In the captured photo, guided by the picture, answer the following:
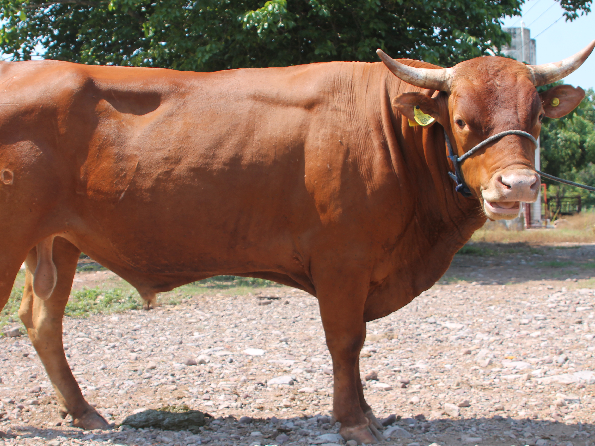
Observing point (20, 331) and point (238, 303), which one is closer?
point (20, 331)

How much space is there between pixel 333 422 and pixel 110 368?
237 cm

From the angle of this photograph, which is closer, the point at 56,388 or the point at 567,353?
the point at 56,388

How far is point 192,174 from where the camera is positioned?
3.54 m

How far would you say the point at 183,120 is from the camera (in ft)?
11.9

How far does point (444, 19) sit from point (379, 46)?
127 centimetres

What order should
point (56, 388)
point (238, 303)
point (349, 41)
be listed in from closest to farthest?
point (56, 388), point (238, 303), point (349, 41)

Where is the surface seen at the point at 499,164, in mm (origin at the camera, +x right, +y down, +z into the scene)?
(1057, -308, 3099)

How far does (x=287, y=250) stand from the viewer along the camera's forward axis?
366cm

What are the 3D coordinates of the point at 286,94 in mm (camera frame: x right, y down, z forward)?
(-73, -817, 3705)

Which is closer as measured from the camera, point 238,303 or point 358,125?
point 358,125

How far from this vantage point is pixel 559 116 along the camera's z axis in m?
3.64

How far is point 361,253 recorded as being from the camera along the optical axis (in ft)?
11.6

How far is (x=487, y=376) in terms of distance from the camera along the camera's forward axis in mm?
4978

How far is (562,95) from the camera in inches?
144

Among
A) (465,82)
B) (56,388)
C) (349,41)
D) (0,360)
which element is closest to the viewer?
(465,82)

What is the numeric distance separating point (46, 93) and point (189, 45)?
6.63 metres

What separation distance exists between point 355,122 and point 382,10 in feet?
26.5

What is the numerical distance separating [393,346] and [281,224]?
2819mm

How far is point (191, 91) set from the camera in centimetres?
375

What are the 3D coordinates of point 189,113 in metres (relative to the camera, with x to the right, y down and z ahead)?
(-0.68, -0.69, 3.66)

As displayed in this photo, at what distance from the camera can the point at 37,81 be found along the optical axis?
145 inches

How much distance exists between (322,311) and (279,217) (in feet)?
2.08
